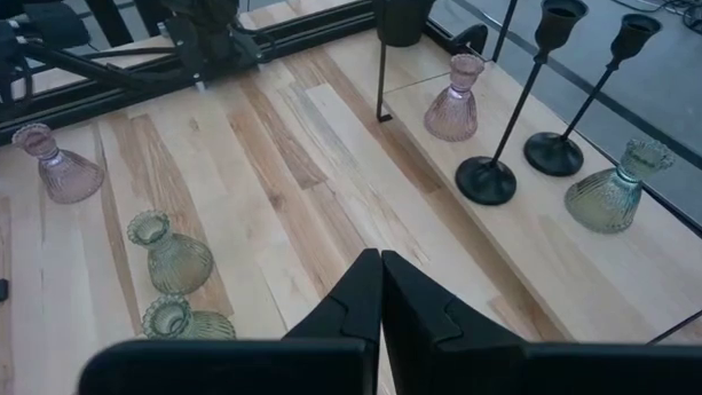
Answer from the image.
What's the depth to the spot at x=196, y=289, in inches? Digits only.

16.1

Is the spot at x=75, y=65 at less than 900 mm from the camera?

Yep.

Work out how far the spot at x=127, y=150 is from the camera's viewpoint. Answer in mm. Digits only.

535

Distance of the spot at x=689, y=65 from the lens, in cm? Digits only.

210.6

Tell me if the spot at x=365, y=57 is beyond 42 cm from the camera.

Yep.

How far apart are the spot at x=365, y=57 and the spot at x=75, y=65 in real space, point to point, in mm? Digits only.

452

